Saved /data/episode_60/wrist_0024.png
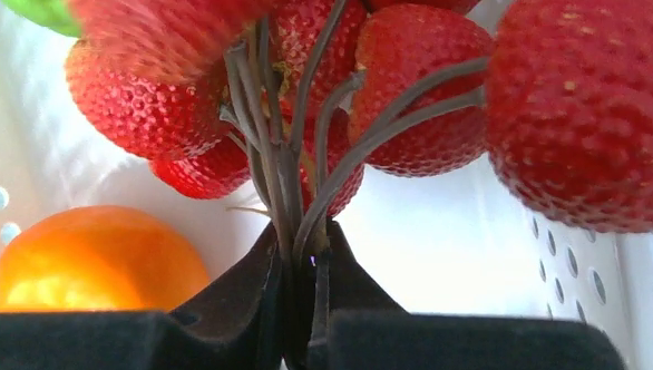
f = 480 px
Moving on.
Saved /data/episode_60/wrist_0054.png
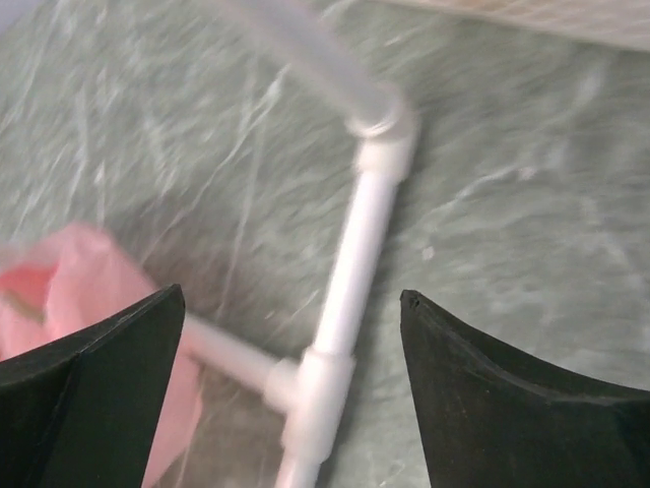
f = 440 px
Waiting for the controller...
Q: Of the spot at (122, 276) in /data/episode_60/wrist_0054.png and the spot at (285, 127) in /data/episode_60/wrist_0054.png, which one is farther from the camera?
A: spot at (285, 127) in /data/episode_60/wrist_0054.png
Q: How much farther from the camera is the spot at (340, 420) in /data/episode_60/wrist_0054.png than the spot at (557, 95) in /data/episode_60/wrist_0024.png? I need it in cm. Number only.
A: 21.7
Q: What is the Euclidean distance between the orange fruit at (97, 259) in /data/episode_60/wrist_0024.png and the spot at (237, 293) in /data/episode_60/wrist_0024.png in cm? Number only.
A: 8.2
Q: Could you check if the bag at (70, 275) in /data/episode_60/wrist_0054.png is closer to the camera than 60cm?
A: yes
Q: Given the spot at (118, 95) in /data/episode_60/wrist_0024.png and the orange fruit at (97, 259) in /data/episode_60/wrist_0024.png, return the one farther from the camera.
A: orange fruit at (97, 259) in /data/episode_60/wrist_0024.png
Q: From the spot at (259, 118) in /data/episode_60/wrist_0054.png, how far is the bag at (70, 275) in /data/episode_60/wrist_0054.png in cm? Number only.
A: 18.8
